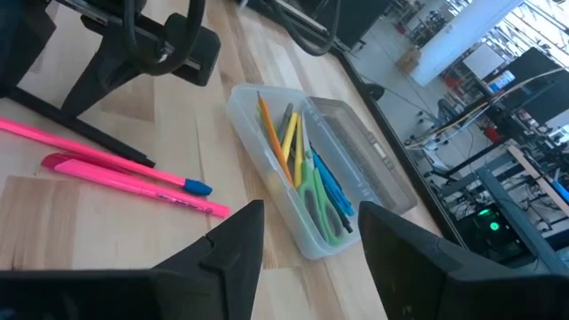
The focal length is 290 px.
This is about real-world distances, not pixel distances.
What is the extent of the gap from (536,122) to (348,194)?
300.3 cm

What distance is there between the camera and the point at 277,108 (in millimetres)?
394

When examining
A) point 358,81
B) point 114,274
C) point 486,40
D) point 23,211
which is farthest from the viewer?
point 486,40

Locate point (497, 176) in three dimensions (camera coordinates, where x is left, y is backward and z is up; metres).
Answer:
(-2.036, -2.743, -0.129)

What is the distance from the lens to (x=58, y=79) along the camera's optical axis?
241mm

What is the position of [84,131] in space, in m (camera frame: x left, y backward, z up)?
(0.155, -0.222, 0.025)

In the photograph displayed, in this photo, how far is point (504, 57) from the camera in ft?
13.156

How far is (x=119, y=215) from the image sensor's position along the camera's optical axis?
206mm

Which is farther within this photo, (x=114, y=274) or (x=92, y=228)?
(x=92, y=228)

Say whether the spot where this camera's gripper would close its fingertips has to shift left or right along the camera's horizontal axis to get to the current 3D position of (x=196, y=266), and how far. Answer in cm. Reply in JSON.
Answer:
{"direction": "left", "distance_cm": 2.9}

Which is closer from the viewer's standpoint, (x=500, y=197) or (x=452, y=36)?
(x=500, y=197)

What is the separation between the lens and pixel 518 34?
387.5cm

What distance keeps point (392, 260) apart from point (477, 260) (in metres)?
0.022

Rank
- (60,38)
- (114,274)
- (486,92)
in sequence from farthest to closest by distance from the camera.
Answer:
(486,92)
(60,38)
(114,274)

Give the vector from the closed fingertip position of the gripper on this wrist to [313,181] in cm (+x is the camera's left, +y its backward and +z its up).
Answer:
(-2.1, -21.5, -0.3)

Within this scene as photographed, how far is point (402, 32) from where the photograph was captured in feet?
16.106

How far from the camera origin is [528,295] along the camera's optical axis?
41 millimetres

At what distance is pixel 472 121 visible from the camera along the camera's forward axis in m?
3.164

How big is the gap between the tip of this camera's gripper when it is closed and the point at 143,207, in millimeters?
164

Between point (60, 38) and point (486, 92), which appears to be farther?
point (486, 92)

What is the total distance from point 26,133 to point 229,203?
15.8 cm

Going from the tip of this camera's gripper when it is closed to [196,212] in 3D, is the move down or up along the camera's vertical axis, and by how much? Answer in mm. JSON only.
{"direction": "down", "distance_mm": 23}

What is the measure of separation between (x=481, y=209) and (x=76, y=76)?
2974 millimetres

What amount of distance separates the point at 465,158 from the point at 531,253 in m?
1.546

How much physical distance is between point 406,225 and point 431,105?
4.919 m

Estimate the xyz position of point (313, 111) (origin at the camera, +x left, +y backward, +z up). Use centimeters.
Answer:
(-4.0, -41.1, 7.3)

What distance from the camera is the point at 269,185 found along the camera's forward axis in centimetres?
30.2
